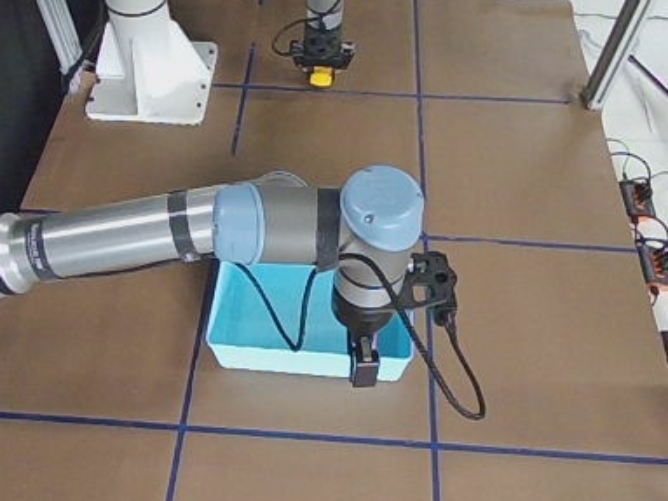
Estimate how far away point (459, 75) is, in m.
1.508
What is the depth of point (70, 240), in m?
0.716
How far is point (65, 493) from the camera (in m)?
0.965
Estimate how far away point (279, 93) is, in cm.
146.8
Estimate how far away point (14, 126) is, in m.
1.451
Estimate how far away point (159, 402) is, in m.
1.049
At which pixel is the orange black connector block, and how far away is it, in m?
(656, 257), 1.285 m
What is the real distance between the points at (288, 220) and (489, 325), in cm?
66.0
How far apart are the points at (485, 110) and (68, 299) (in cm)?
96.4
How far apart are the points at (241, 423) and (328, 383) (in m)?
0.156
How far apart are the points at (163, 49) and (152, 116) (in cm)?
14.3
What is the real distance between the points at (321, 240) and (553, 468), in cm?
64.4
